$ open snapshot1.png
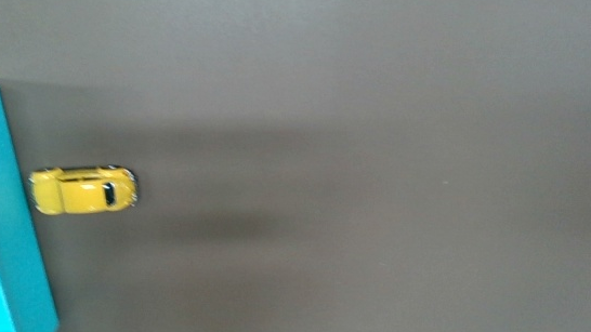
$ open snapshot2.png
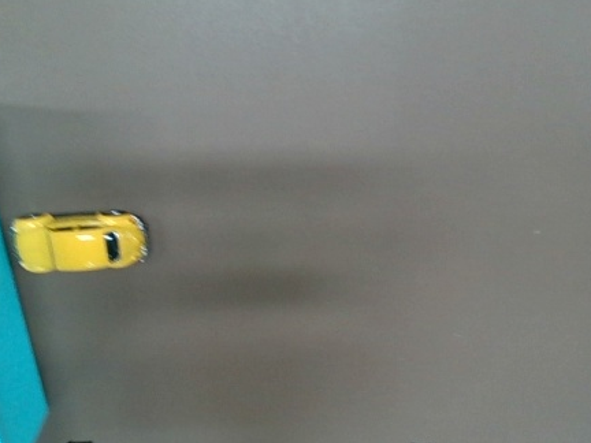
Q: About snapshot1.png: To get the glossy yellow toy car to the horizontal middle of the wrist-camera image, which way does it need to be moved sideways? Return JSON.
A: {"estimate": "right"}
